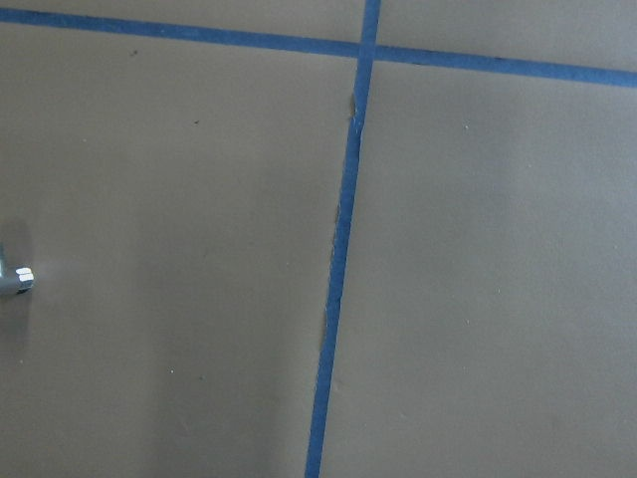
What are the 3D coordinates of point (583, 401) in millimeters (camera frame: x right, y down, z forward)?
(179, 112, 311)

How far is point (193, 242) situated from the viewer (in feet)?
1.053

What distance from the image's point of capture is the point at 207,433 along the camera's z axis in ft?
1.061

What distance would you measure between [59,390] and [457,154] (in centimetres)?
32.4

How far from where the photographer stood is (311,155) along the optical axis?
31.6cm

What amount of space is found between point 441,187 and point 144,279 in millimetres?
215

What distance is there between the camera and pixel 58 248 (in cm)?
32.5

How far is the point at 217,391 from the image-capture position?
322mm

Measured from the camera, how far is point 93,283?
32.5 centimetres

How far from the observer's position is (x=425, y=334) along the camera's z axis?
315 millimetres

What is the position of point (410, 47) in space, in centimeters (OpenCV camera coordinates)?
(6.1, -12.9, 31.1)

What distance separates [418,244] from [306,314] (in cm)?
9.1

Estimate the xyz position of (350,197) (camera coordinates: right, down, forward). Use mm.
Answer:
(21, -27, 315)

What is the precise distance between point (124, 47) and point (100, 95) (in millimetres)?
37

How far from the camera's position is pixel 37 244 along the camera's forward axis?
1.069 ft

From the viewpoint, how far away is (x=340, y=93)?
31.4cm

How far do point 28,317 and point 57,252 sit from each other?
51mm

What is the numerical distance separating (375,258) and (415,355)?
72 millimetres
